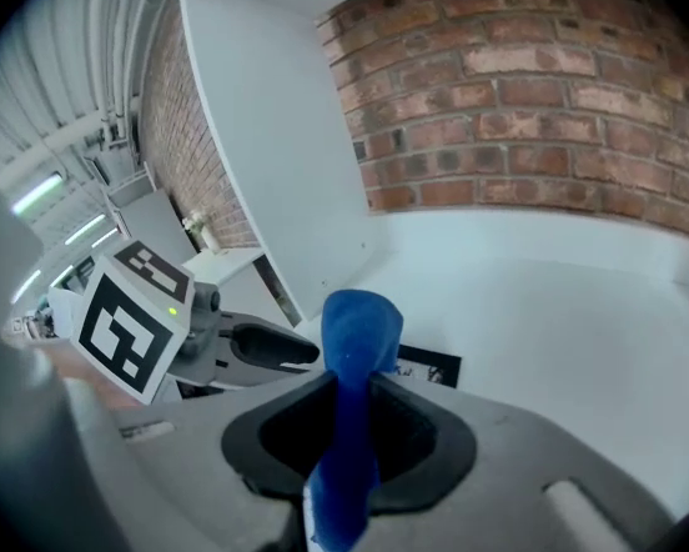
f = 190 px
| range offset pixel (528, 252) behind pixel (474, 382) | 8.9 cm |
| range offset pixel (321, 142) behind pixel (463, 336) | 7.9 cm |
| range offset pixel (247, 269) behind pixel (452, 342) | 55.5 cm |
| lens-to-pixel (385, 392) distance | 7.9 cm |
